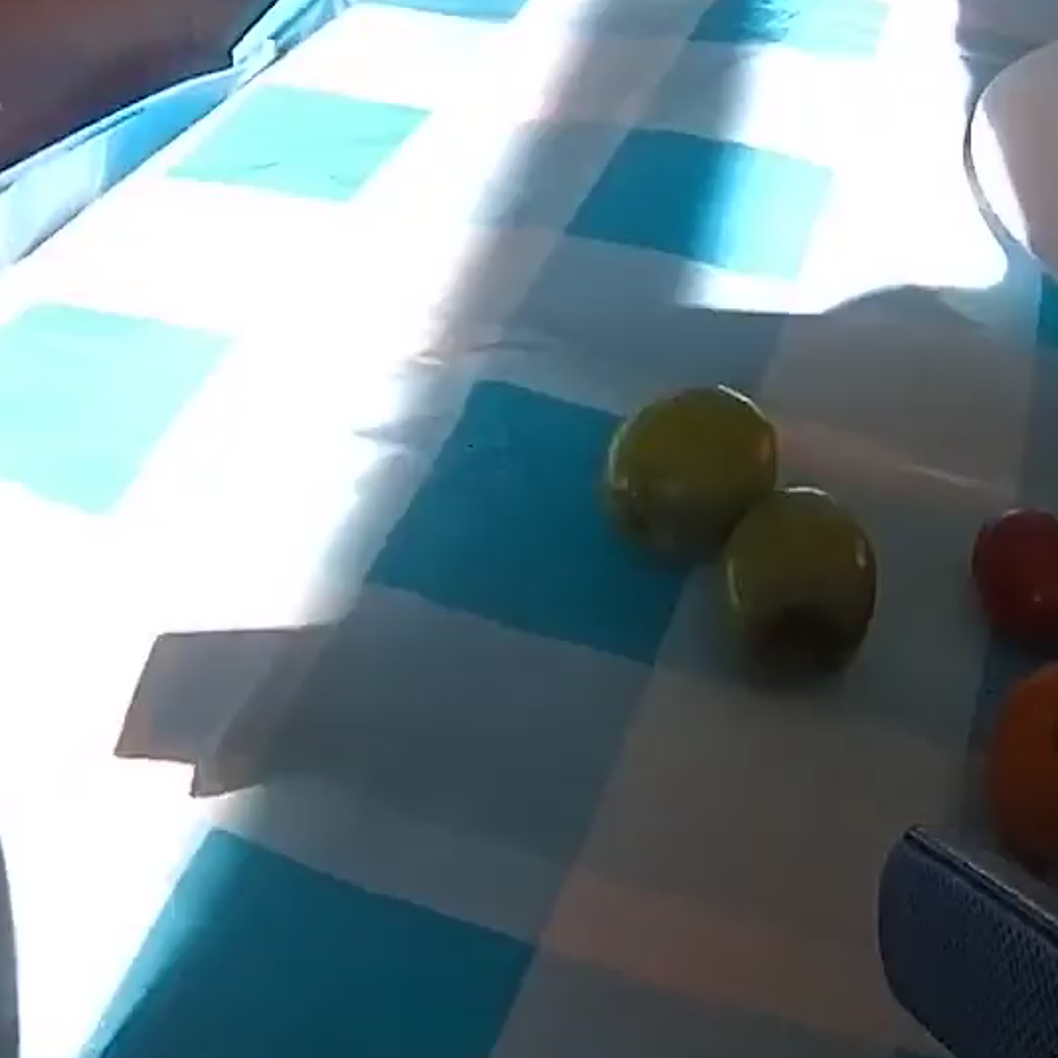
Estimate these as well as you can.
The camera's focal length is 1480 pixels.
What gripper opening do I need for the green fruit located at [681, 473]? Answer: approximately 3.3 cm
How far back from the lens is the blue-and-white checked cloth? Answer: approximately 23.1 cm
